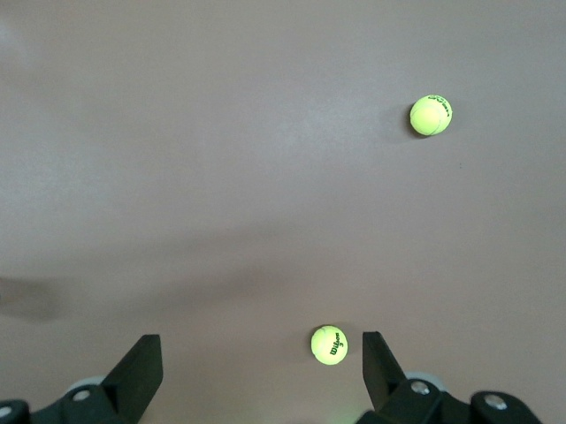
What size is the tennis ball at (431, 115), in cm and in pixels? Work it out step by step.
True span ≈ 6.5 cm
Opposite edges: (417, 101), (444, 128)
Apparent span = √((444 − 417)² + (128 − 101)²) = 38 px
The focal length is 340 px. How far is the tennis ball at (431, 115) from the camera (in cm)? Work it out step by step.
Distance = focal length × true span / apparent span = 340 × 6.5 / 38 = 58.2 cm
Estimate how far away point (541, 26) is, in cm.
59.6
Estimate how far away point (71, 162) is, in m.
0.629
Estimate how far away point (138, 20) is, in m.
0.594
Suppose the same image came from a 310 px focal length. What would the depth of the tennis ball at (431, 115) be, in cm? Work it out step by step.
Distance = focal length × true span / apparent span = 310 × 6.5 / 38 = 53.0 cm
